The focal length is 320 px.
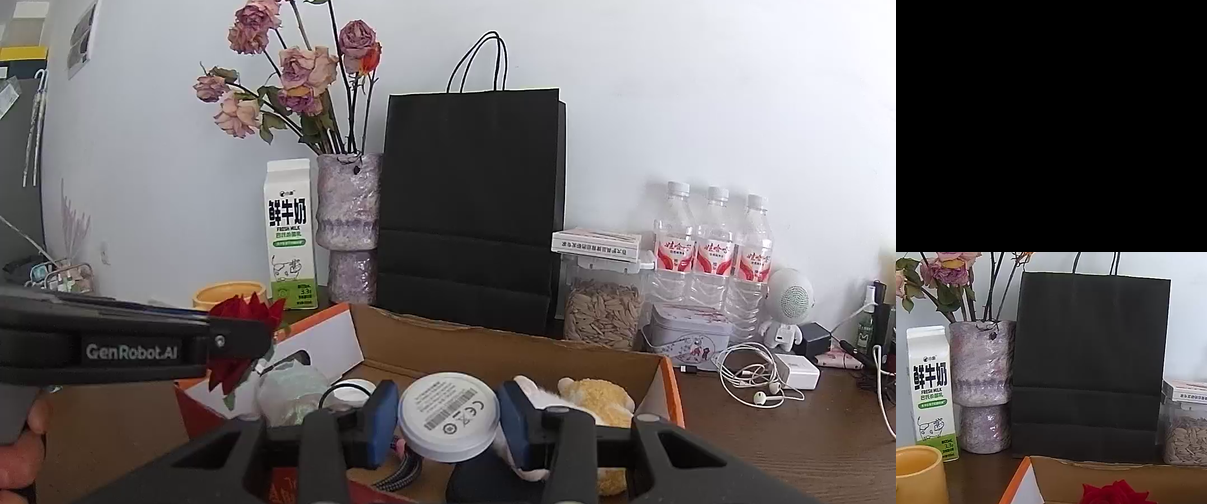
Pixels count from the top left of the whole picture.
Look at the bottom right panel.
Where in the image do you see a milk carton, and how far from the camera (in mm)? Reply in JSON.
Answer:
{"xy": [931, 393], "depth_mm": 506}

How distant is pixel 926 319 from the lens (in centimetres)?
66.1

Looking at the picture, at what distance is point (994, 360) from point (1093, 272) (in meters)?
0.257

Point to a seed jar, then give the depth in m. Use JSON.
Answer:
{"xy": [1191, 431], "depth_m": 0.507}

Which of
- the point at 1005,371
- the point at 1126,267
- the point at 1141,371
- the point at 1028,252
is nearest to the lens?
the point at 1028,252

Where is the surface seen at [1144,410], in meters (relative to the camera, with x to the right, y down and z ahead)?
(0.156, 0.054, 0.518)

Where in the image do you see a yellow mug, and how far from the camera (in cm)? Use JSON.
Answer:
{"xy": [908, 494], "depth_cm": 31.8}

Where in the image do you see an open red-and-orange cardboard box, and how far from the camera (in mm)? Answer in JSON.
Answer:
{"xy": [1154, 472], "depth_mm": 361}

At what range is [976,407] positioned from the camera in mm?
563

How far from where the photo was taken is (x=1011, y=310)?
0.620 m

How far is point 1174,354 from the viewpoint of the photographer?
0.612 meters

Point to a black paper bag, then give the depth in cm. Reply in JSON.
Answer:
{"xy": [1090, 368], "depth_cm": 52.6}

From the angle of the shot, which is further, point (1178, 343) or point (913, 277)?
point (1178, 343)

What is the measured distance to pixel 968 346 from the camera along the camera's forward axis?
0.528 metres

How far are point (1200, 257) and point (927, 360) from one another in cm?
55.5

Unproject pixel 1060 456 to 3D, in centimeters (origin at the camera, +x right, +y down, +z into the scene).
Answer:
(1.6, 13.9, 55.0)

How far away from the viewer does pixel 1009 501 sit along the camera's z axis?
11.12 inches

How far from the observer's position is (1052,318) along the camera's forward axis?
528 millimetres

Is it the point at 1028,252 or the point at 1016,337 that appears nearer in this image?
the point at 1028,252

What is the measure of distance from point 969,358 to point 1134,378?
0.918 feet

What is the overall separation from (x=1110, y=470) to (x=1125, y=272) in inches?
16.13

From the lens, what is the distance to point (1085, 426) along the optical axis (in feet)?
1.764
